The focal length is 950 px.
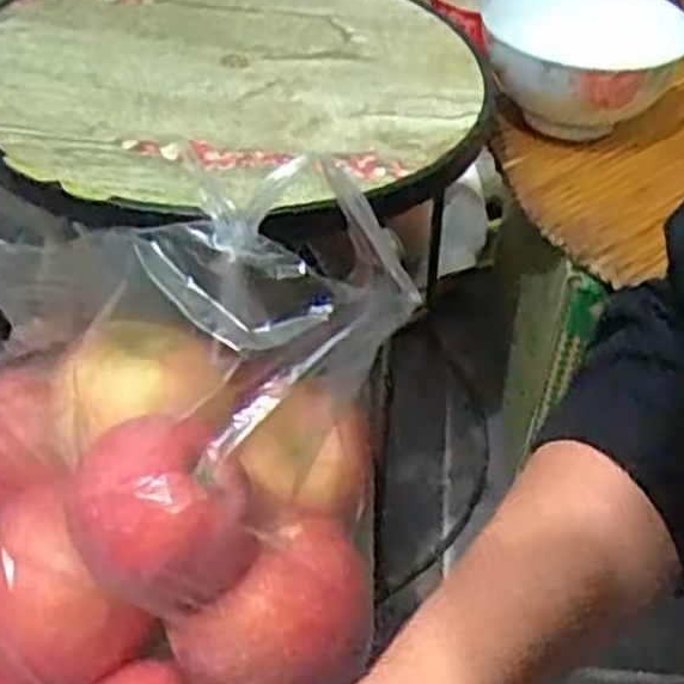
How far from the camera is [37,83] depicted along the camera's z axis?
1.589ft

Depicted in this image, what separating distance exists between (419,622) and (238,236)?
18.6 centimetres

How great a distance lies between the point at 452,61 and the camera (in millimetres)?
549

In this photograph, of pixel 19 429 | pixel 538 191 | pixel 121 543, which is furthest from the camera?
pixel 538 191

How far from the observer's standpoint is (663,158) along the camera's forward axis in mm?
573

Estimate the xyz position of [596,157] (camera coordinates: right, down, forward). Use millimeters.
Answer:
(153, -111, 570)

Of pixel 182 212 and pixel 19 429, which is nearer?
pixel 182 212

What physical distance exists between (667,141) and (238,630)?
0.39 meters

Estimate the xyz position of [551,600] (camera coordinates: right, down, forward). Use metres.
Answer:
(0.062, 0.076, 0.273)

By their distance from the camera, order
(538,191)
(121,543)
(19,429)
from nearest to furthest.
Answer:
(121,543) < (19,429) < (538,191)

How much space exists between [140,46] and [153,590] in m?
0.29

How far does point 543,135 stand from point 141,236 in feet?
0.91

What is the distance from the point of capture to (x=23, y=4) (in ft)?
1.82

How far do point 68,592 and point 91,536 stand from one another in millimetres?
43

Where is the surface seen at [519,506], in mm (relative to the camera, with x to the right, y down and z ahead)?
(57, 53, 302)

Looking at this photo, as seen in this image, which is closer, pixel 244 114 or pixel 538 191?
pixel 244 114

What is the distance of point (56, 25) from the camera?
53.7cm

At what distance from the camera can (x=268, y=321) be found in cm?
39.5

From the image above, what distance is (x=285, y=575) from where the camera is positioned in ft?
1.38

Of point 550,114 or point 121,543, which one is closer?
point 121,543

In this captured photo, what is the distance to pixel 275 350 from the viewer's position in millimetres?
392

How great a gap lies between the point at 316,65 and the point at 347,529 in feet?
0.81

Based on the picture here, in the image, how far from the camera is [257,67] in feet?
1.69
